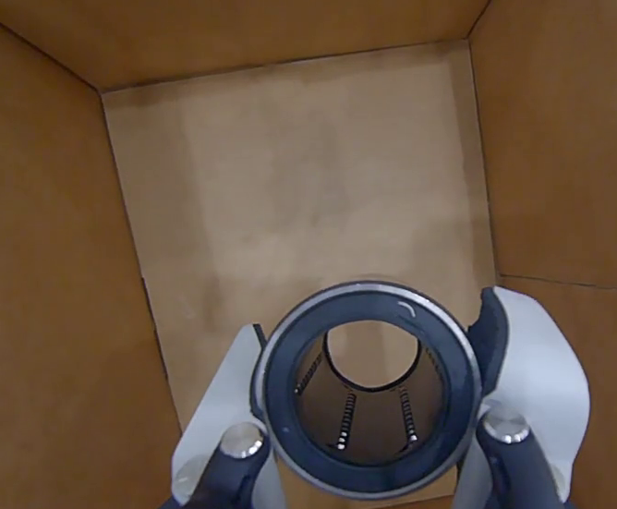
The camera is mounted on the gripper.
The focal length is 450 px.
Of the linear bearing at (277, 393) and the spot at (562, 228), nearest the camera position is the linear bearing at (277, 393).
